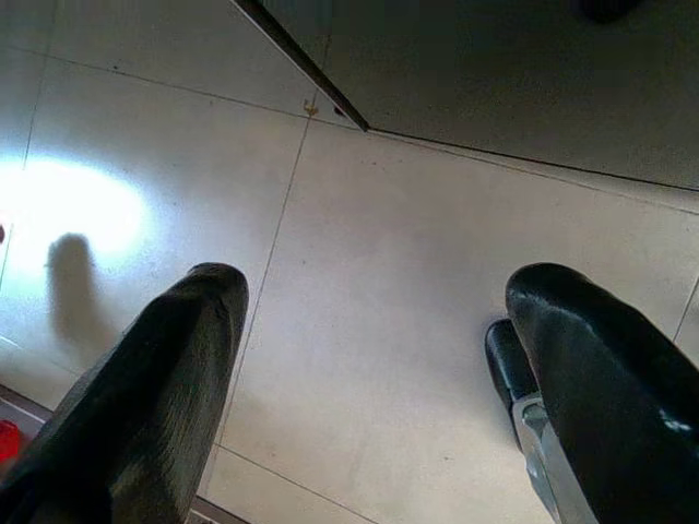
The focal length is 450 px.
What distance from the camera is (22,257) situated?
90.9 centimetres

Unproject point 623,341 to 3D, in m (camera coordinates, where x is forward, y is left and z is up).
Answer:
(0.067, -0.041, -0.012)

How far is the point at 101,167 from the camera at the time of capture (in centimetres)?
82.3

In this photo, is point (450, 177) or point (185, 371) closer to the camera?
point (185, 371)

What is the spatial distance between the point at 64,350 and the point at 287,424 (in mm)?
493

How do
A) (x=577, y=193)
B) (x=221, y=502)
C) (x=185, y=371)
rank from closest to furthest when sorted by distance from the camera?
(x=185, y=371) → (x=577, y=193) → (x=221, y=502)

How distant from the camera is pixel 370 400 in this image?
681 millimetres

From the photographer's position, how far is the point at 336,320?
692 mm

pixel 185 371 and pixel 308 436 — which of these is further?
pixel 308 436

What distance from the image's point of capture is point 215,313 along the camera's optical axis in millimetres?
79

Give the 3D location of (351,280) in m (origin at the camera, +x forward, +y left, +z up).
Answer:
(0.683, 0.003, -0.029)

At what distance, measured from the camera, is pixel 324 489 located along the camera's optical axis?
0.710 m

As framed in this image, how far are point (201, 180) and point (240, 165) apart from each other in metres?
0.080

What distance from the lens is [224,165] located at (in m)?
0.726

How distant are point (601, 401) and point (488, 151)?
1.834 ft

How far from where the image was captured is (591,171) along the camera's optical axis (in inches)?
22.12

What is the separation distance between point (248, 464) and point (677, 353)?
0.793 meters

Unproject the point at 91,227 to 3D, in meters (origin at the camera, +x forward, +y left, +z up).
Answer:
(0.831, 0.492, 0.063)

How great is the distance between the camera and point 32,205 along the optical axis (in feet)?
2.920

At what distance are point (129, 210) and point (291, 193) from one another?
320 mm

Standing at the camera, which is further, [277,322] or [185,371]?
[277,322]

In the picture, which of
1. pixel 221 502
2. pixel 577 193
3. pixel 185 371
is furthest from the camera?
pixel 221 502

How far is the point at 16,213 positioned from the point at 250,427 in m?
0.662
